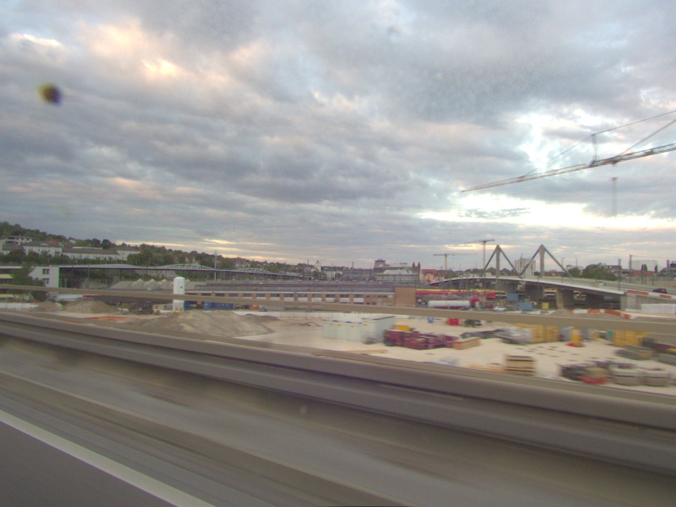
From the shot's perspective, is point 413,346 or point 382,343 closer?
point 413,346

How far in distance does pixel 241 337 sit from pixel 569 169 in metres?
65.8

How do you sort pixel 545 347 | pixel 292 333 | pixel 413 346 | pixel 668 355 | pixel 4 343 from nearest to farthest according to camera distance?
pixel 4 343, pixel 668 355, pixel 545 347, pixel 413 346, pixel 292 333

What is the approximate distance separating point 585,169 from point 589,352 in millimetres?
40519

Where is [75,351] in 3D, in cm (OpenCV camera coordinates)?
(-354, 128, 583)

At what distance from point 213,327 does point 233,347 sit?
478 inches

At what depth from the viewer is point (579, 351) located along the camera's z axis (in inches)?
1870

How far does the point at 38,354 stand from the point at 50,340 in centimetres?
98

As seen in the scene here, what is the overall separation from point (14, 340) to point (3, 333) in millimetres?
853

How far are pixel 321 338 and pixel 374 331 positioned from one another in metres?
9.27

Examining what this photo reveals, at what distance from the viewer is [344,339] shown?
6398 cm

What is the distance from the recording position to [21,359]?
20.3 feet

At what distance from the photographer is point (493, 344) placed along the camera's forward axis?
5304 cm

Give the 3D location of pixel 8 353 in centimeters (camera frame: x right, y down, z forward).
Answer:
(-499, 146, 661)

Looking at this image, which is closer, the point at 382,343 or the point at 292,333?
the point at 382,343

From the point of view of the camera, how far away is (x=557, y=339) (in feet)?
178

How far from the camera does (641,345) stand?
49.6 m

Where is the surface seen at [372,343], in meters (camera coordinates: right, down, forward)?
(5.04, 12.71, 60.58)

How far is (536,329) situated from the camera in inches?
2083

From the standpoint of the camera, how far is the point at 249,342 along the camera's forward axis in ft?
193

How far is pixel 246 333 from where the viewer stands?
66.9m

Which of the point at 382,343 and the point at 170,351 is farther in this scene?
the point at 382,343

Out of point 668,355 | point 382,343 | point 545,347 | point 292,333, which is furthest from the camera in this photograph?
point 292,333
